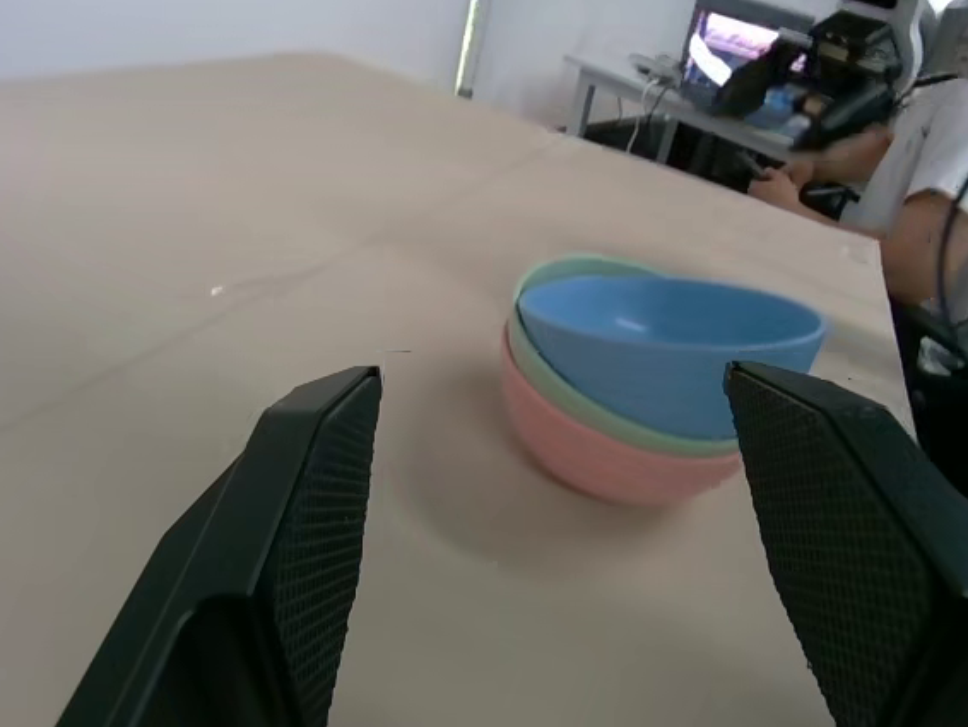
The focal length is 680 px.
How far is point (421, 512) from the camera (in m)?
0.282
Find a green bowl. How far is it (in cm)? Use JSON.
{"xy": [536, 368], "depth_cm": 27.4}
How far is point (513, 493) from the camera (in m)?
0.301
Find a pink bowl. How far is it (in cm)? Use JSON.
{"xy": [616, 471], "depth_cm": 26.9}
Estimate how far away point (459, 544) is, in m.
0.272
